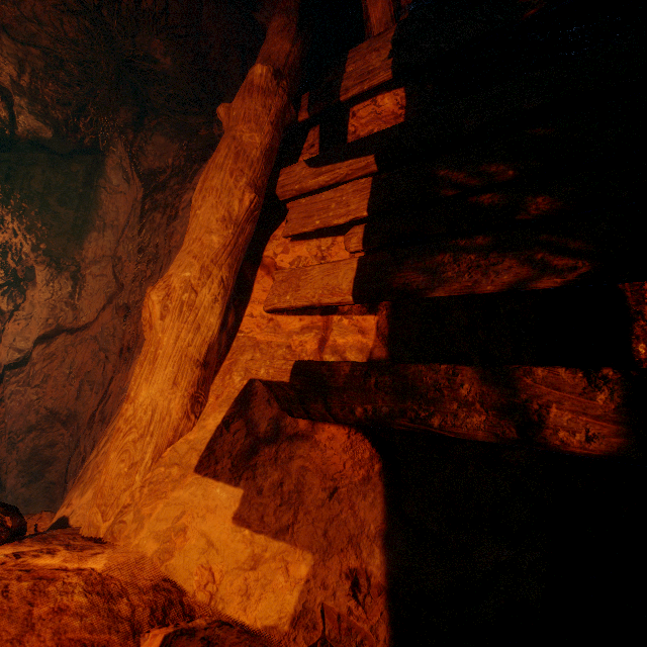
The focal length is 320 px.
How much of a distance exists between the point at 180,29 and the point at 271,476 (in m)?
4.32

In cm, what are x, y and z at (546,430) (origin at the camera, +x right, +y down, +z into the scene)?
(63, 30, 92)

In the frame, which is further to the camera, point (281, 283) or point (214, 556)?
point (281, 283)

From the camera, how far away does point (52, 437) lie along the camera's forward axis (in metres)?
3.78

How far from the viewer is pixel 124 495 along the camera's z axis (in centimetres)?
131

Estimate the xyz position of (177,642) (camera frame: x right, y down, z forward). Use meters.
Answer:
(-0.35, 0.76, 0.78)

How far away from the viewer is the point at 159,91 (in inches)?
140

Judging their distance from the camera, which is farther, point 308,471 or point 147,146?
point 147,146

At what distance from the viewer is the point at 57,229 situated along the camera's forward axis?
175 inches

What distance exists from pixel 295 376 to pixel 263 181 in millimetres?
1267

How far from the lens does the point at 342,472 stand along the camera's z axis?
4.31 ft

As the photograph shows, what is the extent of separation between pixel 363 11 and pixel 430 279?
2.58 meters

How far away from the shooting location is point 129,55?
10.7ft

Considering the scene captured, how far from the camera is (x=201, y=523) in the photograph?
1166 millimetres

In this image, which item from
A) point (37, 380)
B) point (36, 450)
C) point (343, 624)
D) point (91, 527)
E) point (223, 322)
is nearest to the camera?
point (343, 624)

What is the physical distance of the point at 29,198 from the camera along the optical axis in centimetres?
430

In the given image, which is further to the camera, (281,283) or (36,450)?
(36,450)

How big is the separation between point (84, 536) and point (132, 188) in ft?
13.8

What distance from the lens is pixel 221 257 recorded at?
1742 mm

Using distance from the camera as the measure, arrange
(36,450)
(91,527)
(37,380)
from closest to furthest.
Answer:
1. (91,527)
2. (36,450)
3. (37,380)

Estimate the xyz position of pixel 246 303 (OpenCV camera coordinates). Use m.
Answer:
(-0.45, -0.11, 1.88)

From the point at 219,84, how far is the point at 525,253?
4.09 m

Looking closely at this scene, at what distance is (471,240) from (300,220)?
38.3 inches
